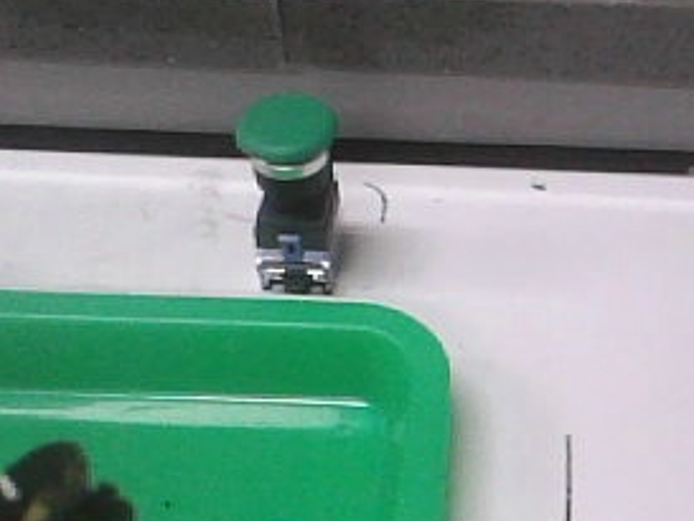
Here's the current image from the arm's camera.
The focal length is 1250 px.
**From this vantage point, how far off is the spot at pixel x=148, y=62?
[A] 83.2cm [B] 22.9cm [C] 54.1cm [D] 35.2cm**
[C]

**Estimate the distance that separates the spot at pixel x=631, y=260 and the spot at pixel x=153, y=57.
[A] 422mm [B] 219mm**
[B]

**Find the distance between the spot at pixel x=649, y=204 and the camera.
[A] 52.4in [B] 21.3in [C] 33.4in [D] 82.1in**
[B]

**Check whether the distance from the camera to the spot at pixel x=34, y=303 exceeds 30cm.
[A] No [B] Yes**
[B]

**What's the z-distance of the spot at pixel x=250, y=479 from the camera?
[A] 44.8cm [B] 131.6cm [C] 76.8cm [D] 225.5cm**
[A]

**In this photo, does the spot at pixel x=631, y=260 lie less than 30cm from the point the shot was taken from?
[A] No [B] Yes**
[A]

